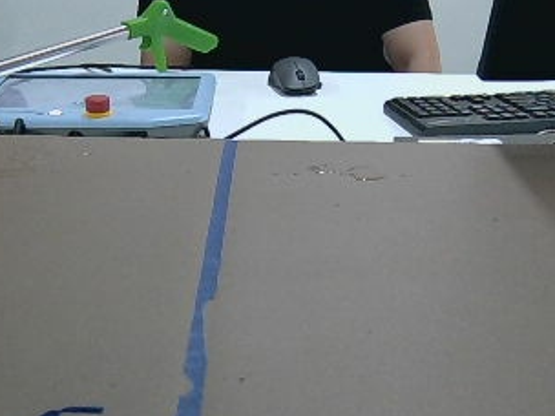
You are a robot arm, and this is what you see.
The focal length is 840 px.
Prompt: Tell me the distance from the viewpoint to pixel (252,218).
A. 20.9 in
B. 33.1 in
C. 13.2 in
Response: A

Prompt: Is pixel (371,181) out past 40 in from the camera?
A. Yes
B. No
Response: B

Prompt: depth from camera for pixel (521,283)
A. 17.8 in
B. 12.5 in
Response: A

